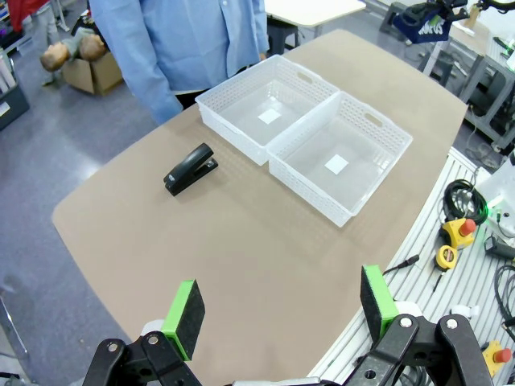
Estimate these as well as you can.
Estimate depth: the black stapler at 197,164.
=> Roughly 22.3 inches.
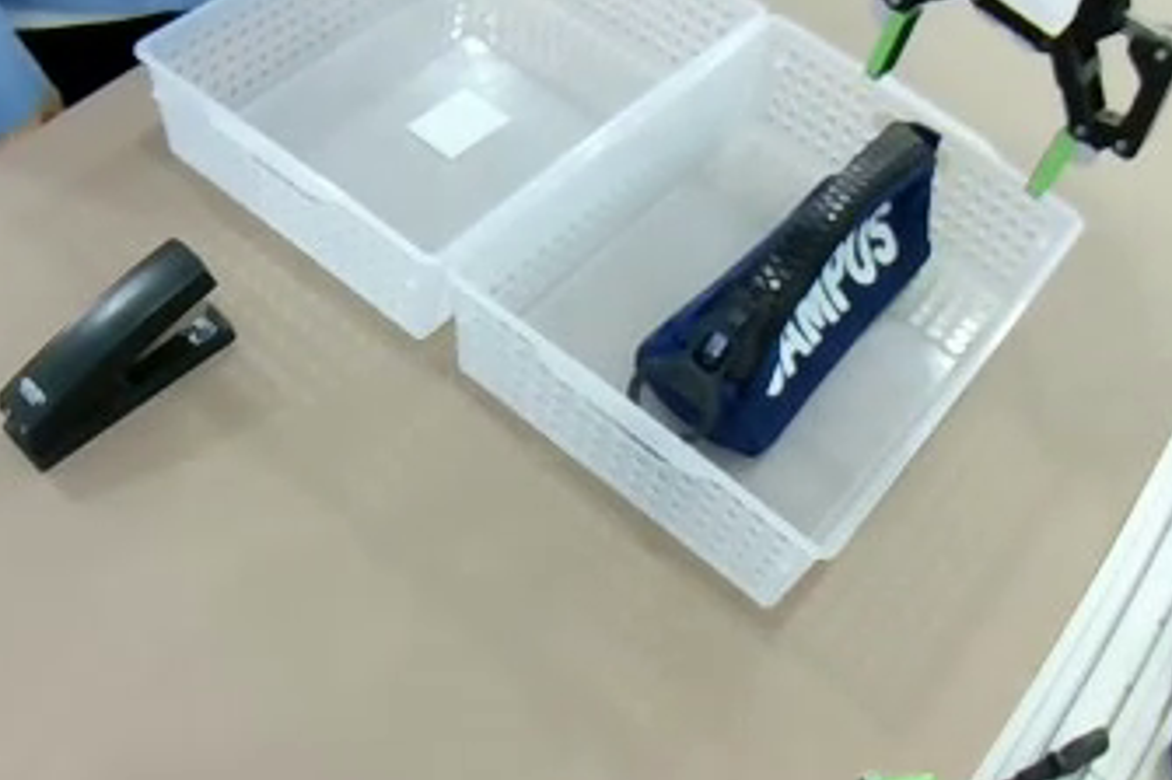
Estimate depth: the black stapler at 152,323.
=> Roughly 22.2 inches.
